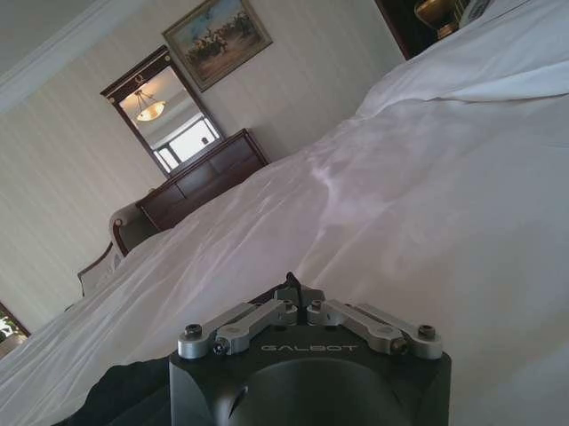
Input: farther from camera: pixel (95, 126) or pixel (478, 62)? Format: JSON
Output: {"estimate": "pixel (95, 126)"}
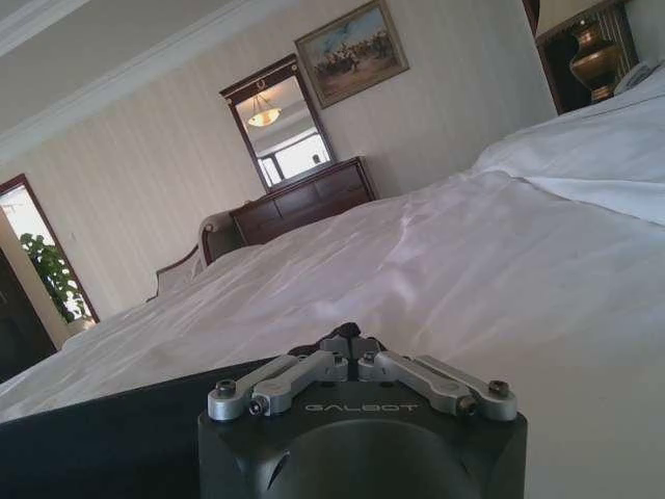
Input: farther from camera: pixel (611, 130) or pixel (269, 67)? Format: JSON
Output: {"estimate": "pixel (269, 67)"}
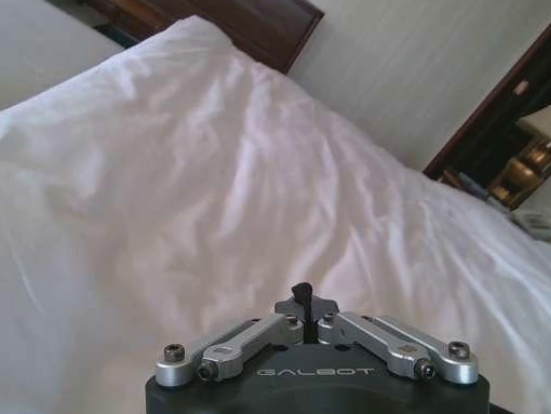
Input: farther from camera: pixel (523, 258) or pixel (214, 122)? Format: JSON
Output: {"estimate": "pixel (523, 258)"}
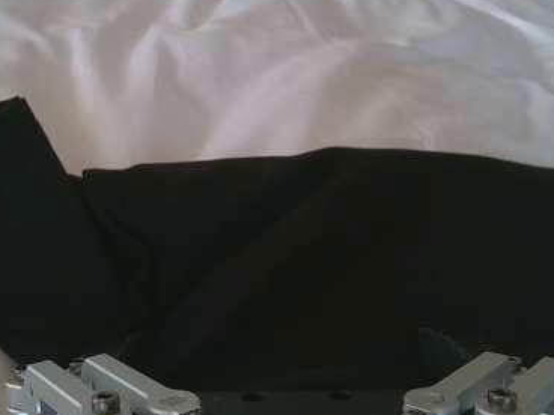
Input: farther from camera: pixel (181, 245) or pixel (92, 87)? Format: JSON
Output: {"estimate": "pixel (92, 87)"}
